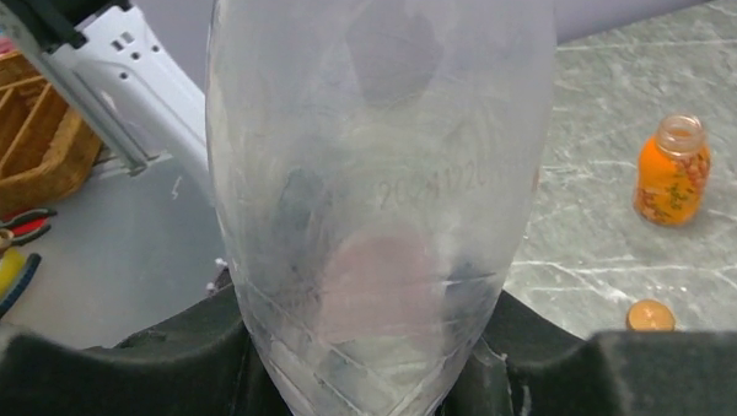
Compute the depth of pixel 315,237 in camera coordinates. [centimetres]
7.3 cm.
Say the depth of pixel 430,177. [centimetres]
About 7.1 cm from the camera.
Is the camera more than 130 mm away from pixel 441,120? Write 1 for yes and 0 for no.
0
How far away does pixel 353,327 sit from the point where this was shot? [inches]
3.0 in.
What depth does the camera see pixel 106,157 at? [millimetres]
Somewhere near 859 mm.
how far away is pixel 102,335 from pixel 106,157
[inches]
13.0 in or so.
